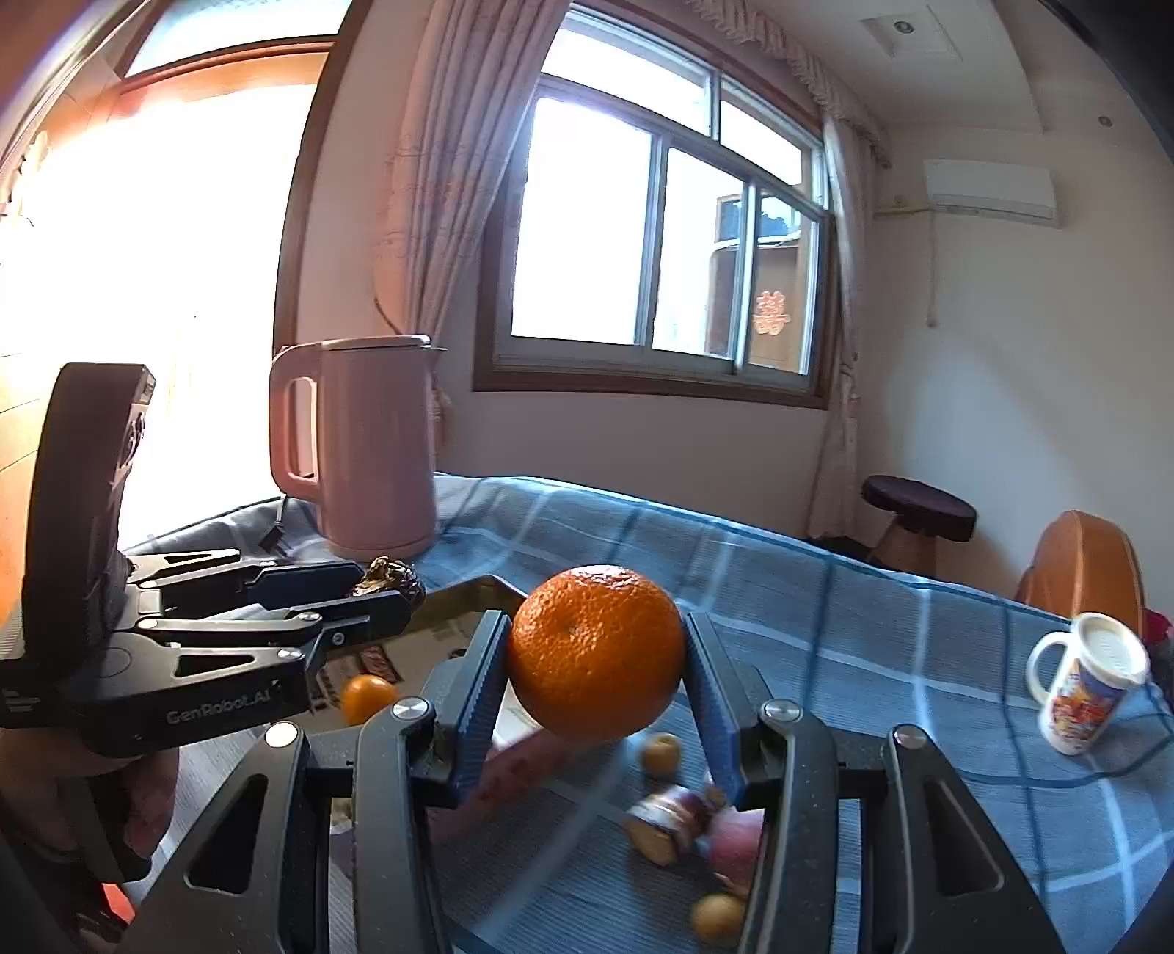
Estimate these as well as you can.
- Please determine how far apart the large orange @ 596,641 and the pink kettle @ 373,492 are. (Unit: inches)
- 15 in
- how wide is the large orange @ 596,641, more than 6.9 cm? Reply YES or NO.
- NO
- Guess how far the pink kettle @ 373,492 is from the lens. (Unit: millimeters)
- 415 mm
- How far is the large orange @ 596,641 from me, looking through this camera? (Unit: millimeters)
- 97 mm
